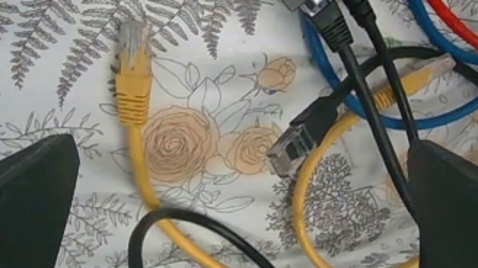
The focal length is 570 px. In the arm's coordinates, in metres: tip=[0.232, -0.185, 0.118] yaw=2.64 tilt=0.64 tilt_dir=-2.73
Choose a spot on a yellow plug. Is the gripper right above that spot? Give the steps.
Yellow plug: pixel (134, 75)
Going straight down, the gripper lands at: (145, 49)
Gap right in the image ~ -0.005 m
Gap up in the image ~ -0.010 m
Image right, in the arm's axes = (cos(yaw), sin(yaw)) = (cos(2.64), sin(2.64)) = (-0.877, 0.481)
Image up, in the arm's axes = (-sin(yaw), cos(yaw)) = (-0.481, -0.877)
Move = gap right * image right + gap up * image up = -0.005 * (-0.877, 0.481) + (-0.010) * (-0.481, -0.877) = (0.009, 0.006) m
New position = tip + move = (0.232, -0.185) + (0.009, 0.006) = (0.241, -0.179) m
Distance to move = sqrt(0.009**2 + 0.006**2) = 0.011 m
Lined up (within 0.02 m)? 0.011 < 0.02, so yes
